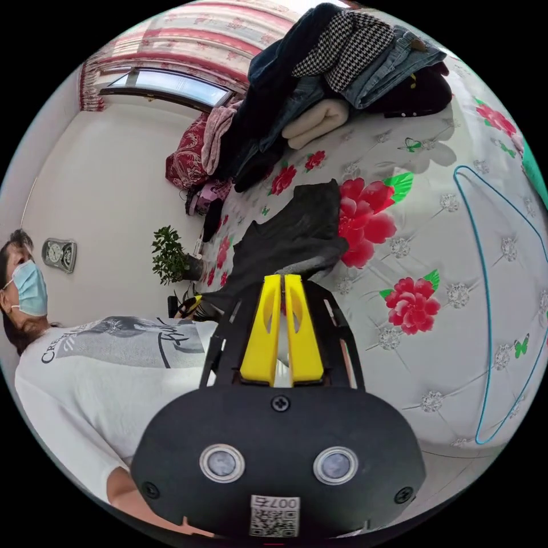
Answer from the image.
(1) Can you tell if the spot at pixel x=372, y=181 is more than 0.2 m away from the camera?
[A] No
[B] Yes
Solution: B
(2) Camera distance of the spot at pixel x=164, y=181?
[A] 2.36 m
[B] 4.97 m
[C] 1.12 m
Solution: C
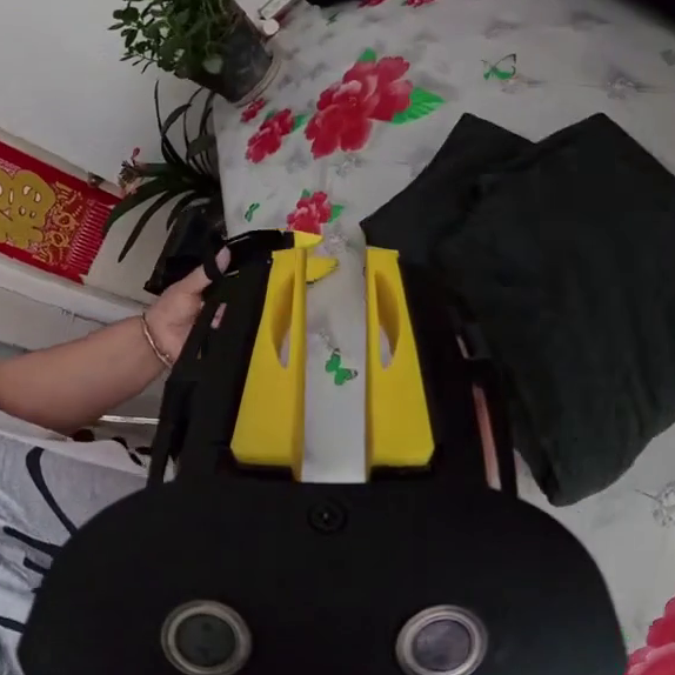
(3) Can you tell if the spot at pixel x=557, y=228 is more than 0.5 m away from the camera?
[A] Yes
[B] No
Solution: B
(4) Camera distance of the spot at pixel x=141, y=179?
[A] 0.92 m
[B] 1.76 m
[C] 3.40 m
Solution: A
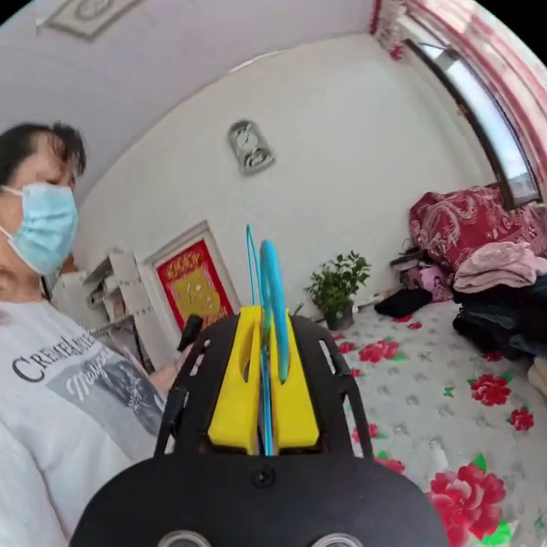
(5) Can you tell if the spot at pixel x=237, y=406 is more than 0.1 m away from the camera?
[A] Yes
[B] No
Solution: B
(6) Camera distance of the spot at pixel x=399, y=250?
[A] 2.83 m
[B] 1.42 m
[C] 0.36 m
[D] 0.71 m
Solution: B
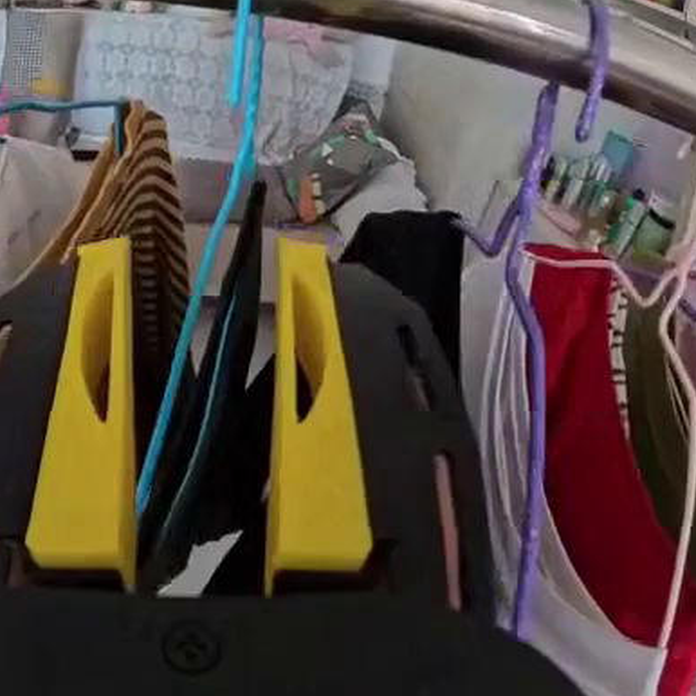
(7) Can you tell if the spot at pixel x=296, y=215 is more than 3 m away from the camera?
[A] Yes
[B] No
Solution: B
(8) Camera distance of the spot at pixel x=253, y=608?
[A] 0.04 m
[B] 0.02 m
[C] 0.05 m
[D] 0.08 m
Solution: C
